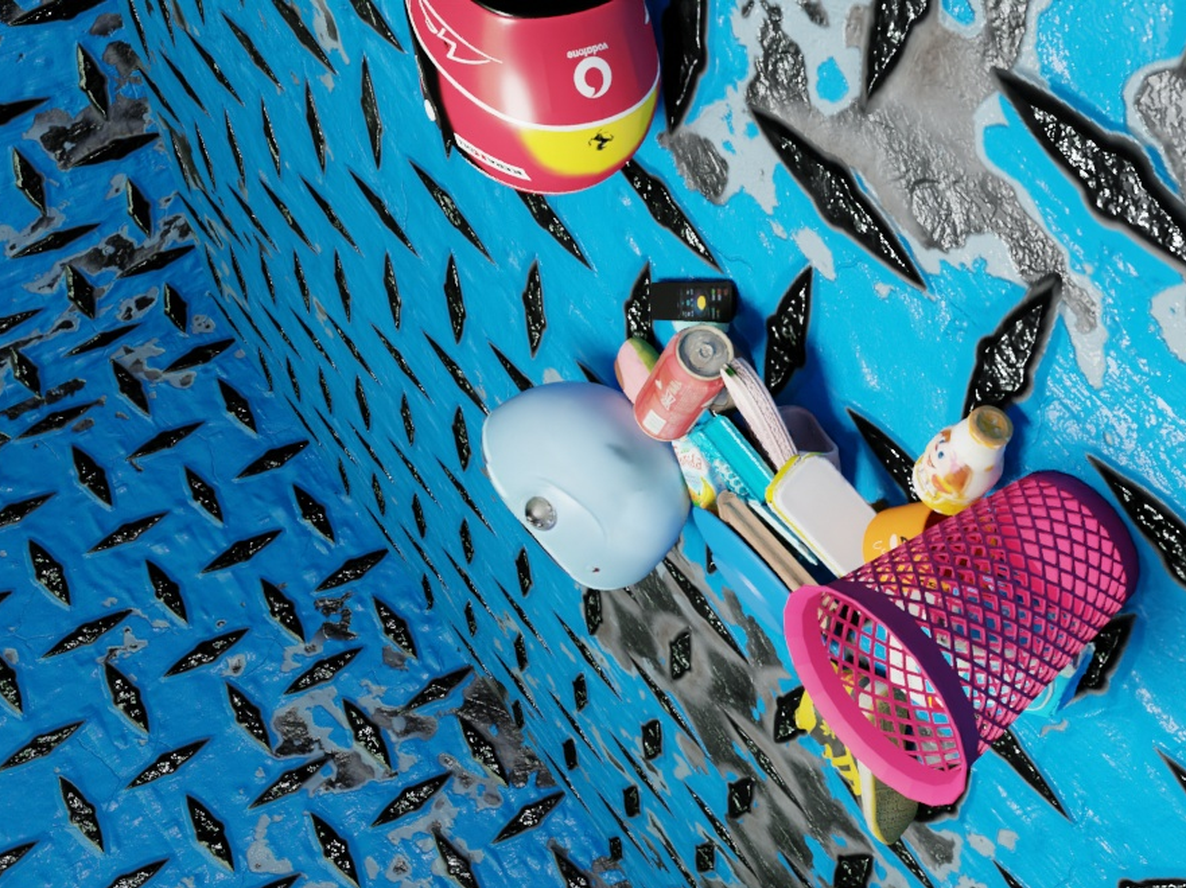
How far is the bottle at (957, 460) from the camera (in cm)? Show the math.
Edges: (914, 490), (1012, 423)
Actual size across the view ≈ 9.5 cm
Size in pixels = √((1012 - 914)² + (490 - 423)²) = 119 px
Focal length ≈ 1240 px
Distance from the camera = focal length × actual size / size in pixels = 1240 × 9.5 / 119 = 99.0 cm
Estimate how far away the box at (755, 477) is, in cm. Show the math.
Edges: (697, 421), (816, 565)
Actual size across the view ≈ 18.9 cm
Size in pixels = √((816 - 697)² + (565 - 421)²) = 187 px
Distance from the camera = focal length × actual size / size in pixels = 1240 × 18.9 / 187 = 125.3 cm
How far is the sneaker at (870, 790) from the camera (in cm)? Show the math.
Edges: (794, 715), (906, 828)
Actual size across the view ≈ 18.0 cm
Size in pixels = √((906 - 794)² + (828 - 715)²) = 159 px
Distance from the camera = focal length × actual size / size in pixels = 1240 × 18.0 / 159 = 140.4 cm
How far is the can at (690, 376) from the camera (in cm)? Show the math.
Edges: (721, 330), (648, 435)
Actual size across the view ≈ 12.5 cm
Size in pixels = √((721 - 648)² + (435 - 330)²) = 128 px
Distance from the camera = focal length × actual size / size in pixels = 1240 × 12.5 / 128 = 121.1 cm
